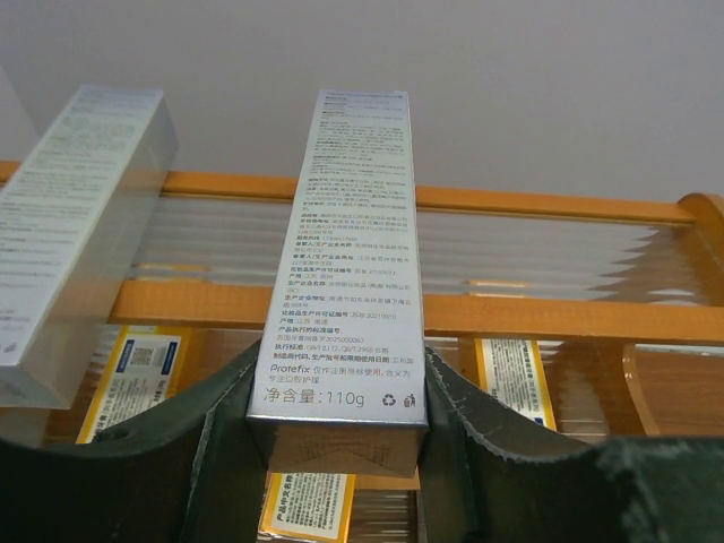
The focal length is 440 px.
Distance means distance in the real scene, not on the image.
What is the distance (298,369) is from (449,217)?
0.571 feet

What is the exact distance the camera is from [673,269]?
0.253m

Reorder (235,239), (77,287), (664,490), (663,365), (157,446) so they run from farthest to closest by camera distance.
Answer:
1. (663,365)
2. (235,239)
3. (77,287)
4. (157,446)
5. (664,490)

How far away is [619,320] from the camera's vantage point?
0.219 m

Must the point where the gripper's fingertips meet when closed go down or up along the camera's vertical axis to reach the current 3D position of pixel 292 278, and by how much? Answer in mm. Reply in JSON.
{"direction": "up", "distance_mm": 23}

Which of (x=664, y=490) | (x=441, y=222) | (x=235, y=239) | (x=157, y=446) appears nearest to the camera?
(x=664, y=490)

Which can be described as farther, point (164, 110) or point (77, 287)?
point (164, 110)

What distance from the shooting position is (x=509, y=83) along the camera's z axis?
34.2cm

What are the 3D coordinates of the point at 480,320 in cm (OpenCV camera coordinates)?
(5.3, 2.2, 21.2)

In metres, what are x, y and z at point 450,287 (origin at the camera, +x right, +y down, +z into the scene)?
(0.042, 0.007, 0.227)

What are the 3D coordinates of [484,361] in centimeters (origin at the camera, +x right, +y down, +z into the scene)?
(7.9, 5.9, 30.3)

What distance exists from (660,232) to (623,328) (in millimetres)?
92

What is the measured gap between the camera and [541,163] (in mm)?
397

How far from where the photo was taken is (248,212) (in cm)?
24.9

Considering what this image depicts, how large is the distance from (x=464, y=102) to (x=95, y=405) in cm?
33.8

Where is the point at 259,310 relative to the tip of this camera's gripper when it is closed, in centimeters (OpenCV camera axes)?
(-4.3, -0.8, 5.6)

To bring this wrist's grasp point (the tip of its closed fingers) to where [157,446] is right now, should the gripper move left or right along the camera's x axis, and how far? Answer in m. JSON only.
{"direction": "left", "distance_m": 0.023}

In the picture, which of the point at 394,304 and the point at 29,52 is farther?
the point at 29,52

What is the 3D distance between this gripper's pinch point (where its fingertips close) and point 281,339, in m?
0.036

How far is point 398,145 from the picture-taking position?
0.179m

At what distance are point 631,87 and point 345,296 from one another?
0.338 m

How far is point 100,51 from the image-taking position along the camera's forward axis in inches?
13.18

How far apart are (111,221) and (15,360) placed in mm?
74

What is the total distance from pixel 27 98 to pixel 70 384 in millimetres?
324

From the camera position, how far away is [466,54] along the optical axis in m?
0.327

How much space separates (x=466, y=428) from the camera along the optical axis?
0.075m

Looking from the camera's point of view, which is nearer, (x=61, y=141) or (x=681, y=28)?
(x=61, y=141)
